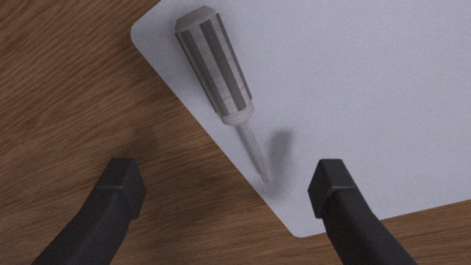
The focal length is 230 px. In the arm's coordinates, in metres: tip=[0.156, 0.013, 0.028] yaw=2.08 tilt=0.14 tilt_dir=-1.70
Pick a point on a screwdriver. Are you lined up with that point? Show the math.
Screwdriver: at (220, 75)
Going straight down, the gripper lands at: (237, 115)
Offset right in the picture ≈ -0.008 m
Offset up in the picture ≈ 0.037 m
Picture right, in the arm's axes = (cos(yaw), sin(yaw)) = (cos(2.08), sin(2.08)) = (-0.487, 0.873)
Picture up, in the arm's axes = (-sin(yaw), cos(yaw)) = (-0.873, -0.487)
Move = offset right × picture right + offset up × picture up = -0.008 × (-0.487, 0.873) + 0.037 × (-0.873, -0.487) = (-0.028, -0.025) m
New position = tip + move = (0.156, 0.013) + (-0.028, -0.025) = (0.128, -0.012) m
Length of the move = √((-0.028)² + (-0.025)²) = 0.038 m
Lined up (within 0.02 m)? 0.038 ≥ 0.02, so no
